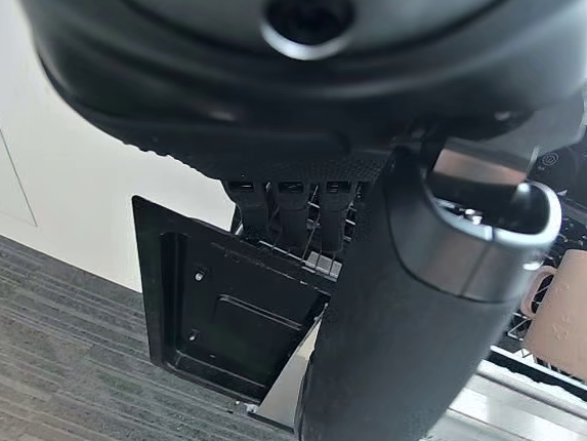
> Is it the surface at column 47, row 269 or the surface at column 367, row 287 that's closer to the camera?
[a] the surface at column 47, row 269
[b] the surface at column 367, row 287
b
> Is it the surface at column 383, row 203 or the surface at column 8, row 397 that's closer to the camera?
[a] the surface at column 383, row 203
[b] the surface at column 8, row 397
a
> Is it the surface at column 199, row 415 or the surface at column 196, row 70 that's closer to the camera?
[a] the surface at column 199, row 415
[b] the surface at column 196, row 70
b
